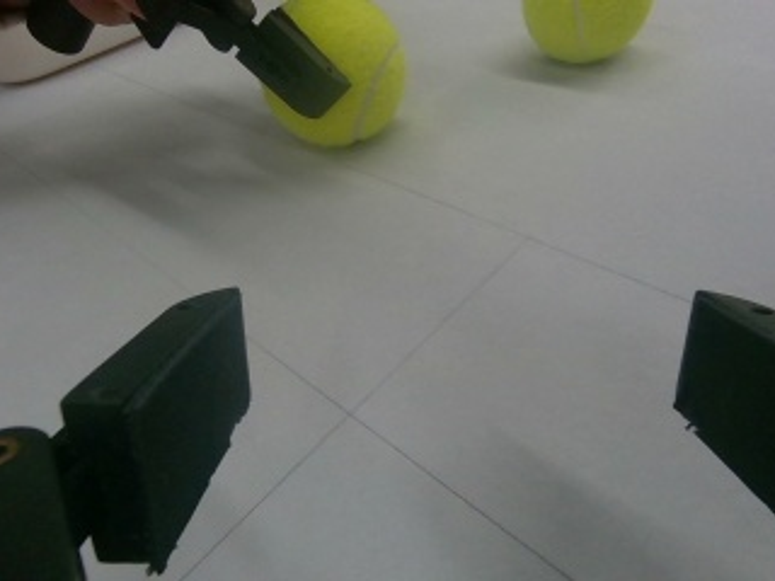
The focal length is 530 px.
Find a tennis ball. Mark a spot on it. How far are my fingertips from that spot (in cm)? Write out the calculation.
Where the fingertips would meet: at (454, 320), depth ≈ 11.2 cm
Tennis ball: at (580, 30), depth ≈ 26.1 cm
Forward = object depth − fingertip depth = 26.1 − 11.2 = 14.9 cm
Right of the fingertips ≈ 7.4 cm
Down from the fingertips ≈ -13.6 cm
Straight-line distance = √(forward² + right² + down²) = √(14.9² + 7.4² + (-13.6)²) = 21.5 cm
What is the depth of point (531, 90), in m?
0.276
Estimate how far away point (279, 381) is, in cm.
15.9
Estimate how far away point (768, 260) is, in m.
0.173
